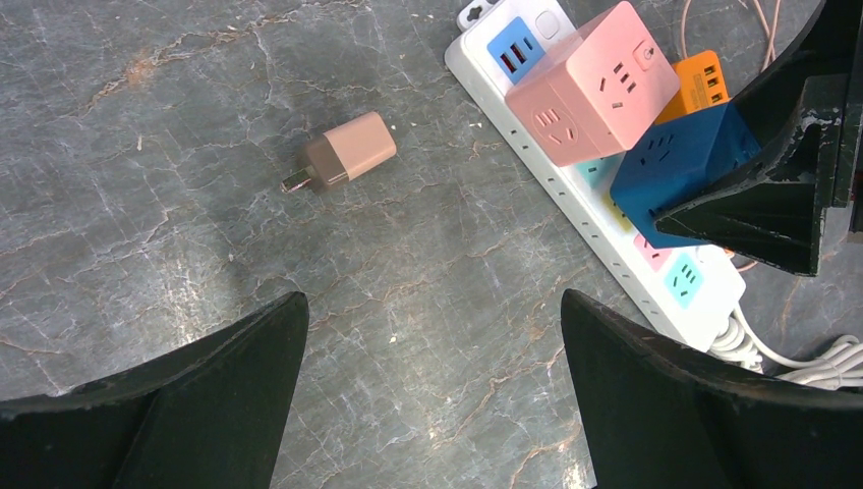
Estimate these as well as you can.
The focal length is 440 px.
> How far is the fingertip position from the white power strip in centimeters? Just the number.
26.4
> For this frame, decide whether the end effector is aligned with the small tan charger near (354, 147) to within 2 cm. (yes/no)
no
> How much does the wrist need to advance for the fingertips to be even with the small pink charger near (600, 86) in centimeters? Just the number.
12.4
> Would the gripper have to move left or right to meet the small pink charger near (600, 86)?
right
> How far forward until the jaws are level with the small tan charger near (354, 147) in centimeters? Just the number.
10.1
